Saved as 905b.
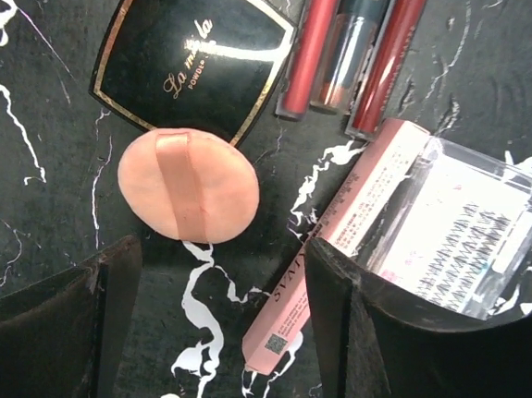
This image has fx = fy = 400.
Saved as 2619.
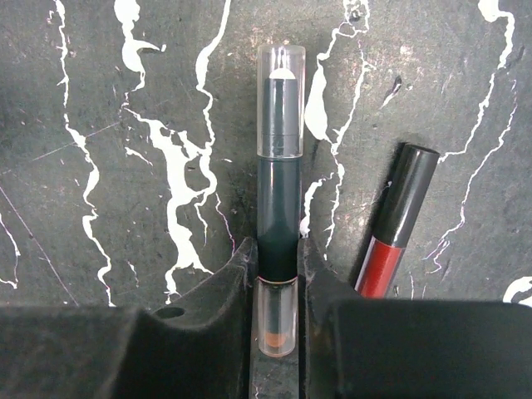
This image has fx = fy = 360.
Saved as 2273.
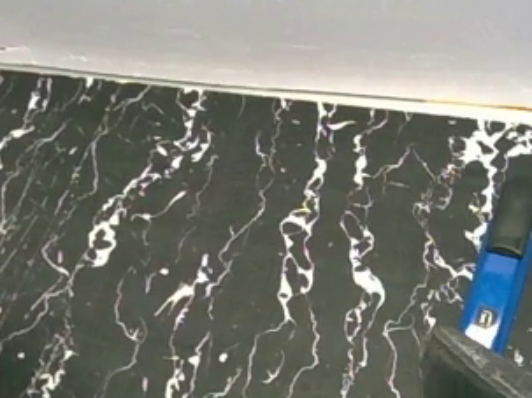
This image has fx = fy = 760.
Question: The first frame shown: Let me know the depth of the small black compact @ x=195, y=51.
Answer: About 152 mm

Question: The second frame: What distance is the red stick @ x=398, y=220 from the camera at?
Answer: About 135 mm

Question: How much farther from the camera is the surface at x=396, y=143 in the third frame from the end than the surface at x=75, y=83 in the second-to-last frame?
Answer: 25 mm

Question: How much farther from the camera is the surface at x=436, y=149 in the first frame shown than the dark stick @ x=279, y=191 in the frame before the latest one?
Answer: 49 mm

